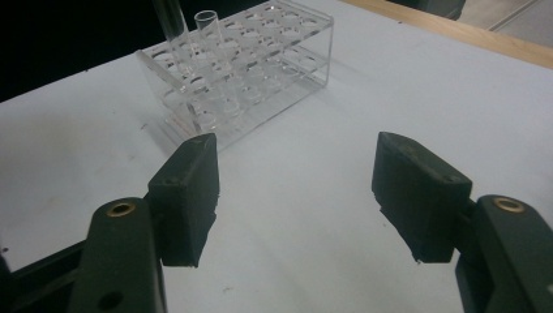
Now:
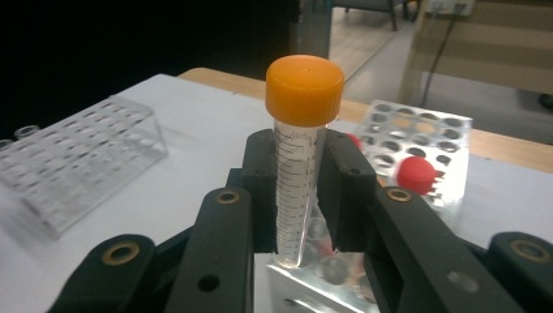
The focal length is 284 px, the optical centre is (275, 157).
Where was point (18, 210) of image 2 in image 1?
[168, 119]
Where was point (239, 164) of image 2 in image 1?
[425, 115]
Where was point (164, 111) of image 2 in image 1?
hidden
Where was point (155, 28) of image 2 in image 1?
out of view
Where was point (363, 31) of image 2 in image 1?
out of view
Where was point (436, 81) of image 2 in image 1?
out of view
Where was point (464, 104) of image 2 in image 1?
out of view
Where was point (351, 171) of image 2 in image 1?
on the gripper
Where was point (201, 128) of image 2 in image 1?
[364, 59]
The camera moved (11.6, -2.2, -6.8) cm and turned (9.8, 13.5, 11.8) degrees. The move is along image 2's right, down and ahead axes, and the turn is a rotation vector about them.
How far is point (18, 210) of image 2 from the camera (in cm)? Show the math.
In image 1: (168, 119)
Lens distortion: small
Corrected for the turn = (168, 119) rotated by (-9.8, -13.5, -11.8) degrees = (82, 199)
Disparity in x = 82 − 18 = 64 px
Pixels from centre = 82 − 275 = -193 px
Depth = (focal length × move right − pixels from centre × move ahead) / disparity = (284 × 11.6 − (-193) × (-6.8)) / 64 = (3294.4 − 1312.4) / 64 = 1982 / 64 = 31.0 cm
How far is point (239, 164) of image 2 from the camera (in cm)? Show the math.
In image 1: (425, 115)
Lens distortion: small
Corrected for the turn = (425, 115) rotated by (-9.8, -13.5, -11.8) degrees = (341, 145)
Disparity in x = 341 − 239 = 102 px
Pixels from centre = 341 − 275 = 66 px
Depth = (focal length × move right − pixels from centre × move ahead) / disparity = (284 × 11.6 − 66 × (-6.8)) / 102 = (3294.4 − (-448.8)) / 102 = 3743.2 / 102 = 36.7 cm
